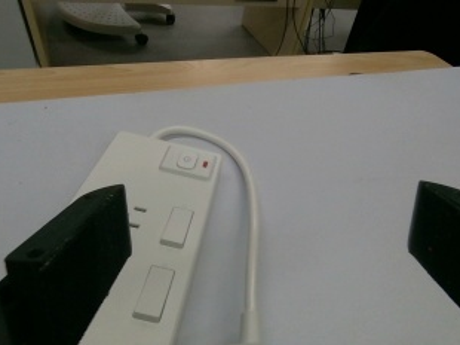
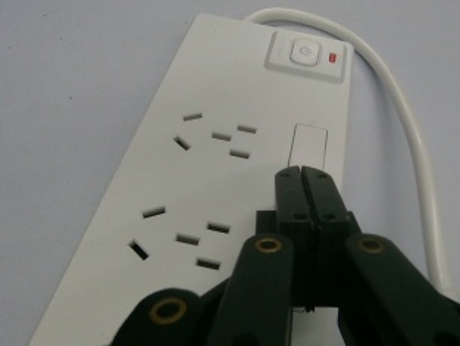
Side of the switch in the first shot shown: left.
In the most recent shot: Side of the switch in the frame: right.
